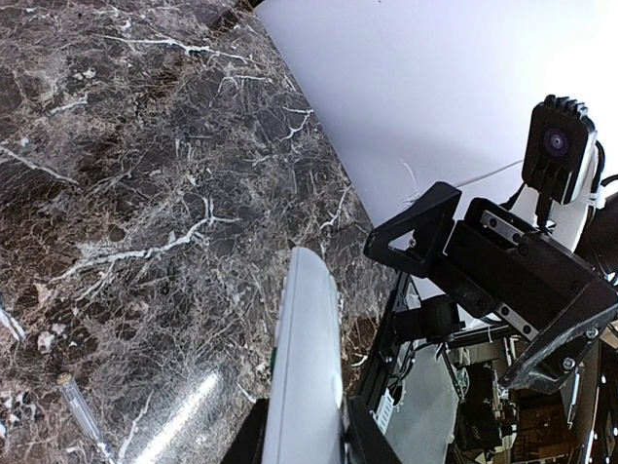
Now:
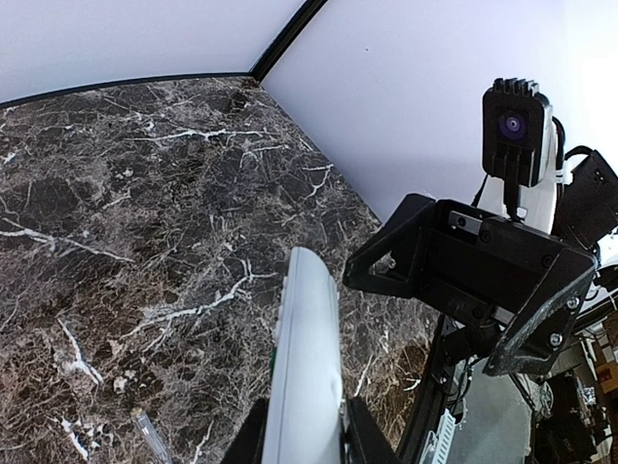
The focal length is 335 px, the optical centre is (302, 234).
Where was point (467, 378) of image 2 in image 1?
[410, 360]
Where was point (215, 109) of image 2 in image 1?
[202, 23]
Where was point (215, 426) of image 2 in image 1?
[155, 397]
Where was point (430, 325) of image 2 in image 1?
[383, 299]
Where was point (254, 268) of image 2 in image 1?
[216, 210]
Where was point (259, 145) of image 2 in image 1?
[242, 72]
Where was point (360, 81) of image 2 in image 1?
[363, 31]
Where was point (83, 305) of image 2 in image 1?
[8, 235]
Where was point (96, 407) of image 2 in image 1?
[16, 371]
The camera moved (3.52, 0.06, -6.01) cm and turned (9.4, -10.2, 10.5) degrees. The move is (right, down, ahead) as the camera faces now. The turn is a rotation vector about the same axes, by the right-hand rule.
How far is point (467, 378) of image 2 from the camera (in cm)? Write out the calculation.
Same point in image 1: (410, 360)
Lens distortion: too large to triangulate
Depth ~ 59.7 cm
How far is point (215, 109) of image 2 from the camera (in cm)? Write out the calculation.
Same point in image 1: (202, 23)
Lens distortion: too large to triangulate
Depth ~ 57.4 cm
